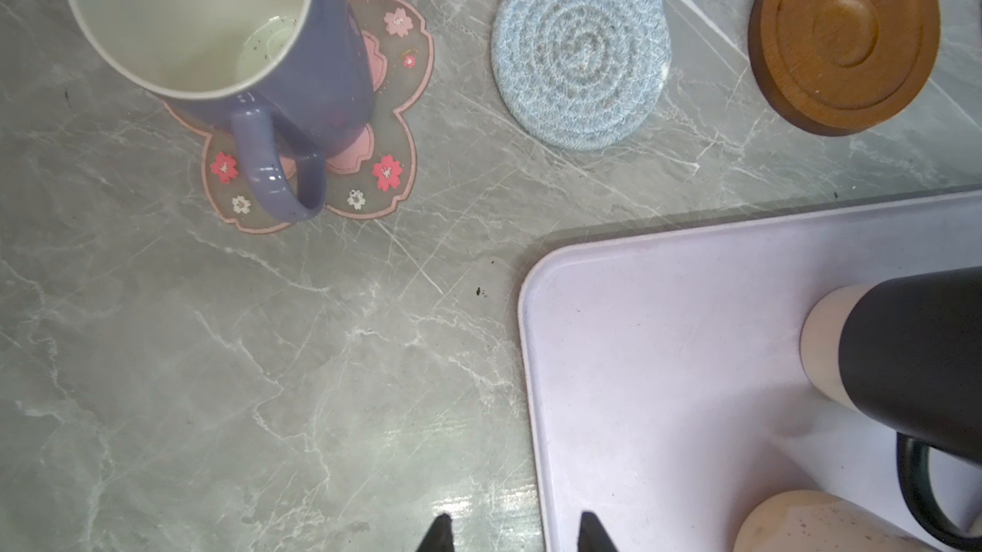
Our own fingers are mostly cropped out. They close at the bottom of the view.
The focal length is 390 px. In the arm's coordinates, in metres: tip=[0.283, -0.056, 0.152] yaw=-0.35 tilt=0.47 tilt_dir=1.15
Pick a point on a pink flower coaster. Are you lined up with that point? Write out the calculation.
Pink flower coaster: at (388, 169)
Spot straight below the gripper: (504, 403)
Offset right in the picture ≈ -0.067 m
Offset up in the picture ≈ 0.128 m
Picture right, in the arm's axes = (cos(yaw), sin(yaw)) = (cos(-0.35), sin(-0.35)) = (0.939, -0.343)
Picture up, in the arm's axes = (-sin(yaw), cos(yaw)) = (0.343, 0.939)
Move = offset right * picture right + offset up * picture up = -0.067 * (0.939, -0.343) + 0.128 * (0.343, 0.939) = (-0.019, 0.143) m
New position = tip + move = (0.283, -0.056) + (-0.019, 0.143) = (0.264, 0.087) m
Distance to move = sqrt((-0.019)^2 + 0.143^2) = 0.144 m
Lined up (within 0.02 m)? 0.144 >= 0.02, so no
